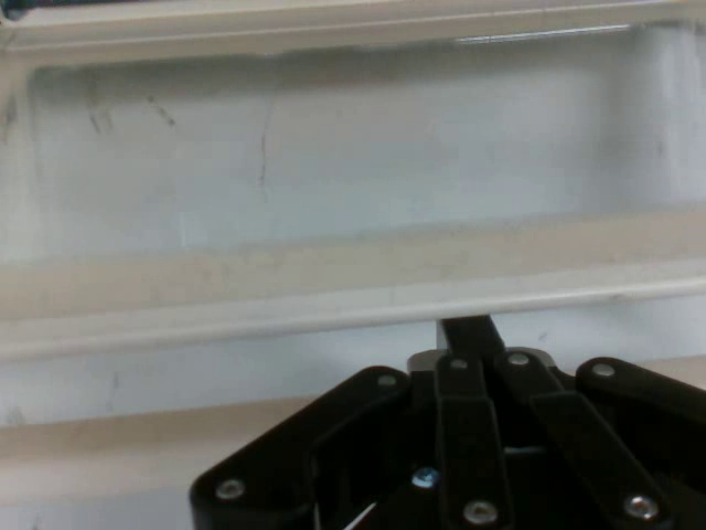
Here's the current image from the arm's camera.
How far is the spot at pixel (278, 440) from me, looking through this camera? About 12 cm
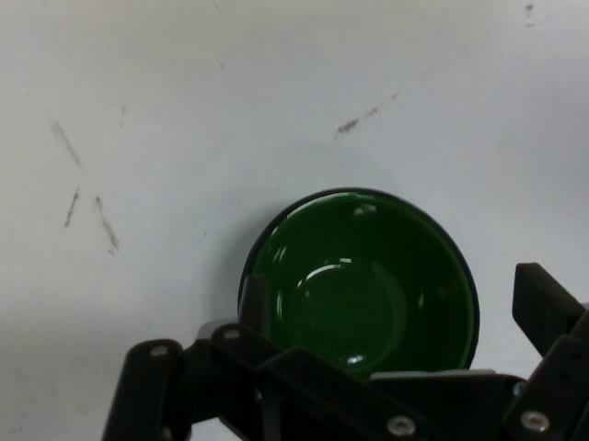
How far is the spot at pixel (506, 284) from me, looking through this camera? About 35 cm
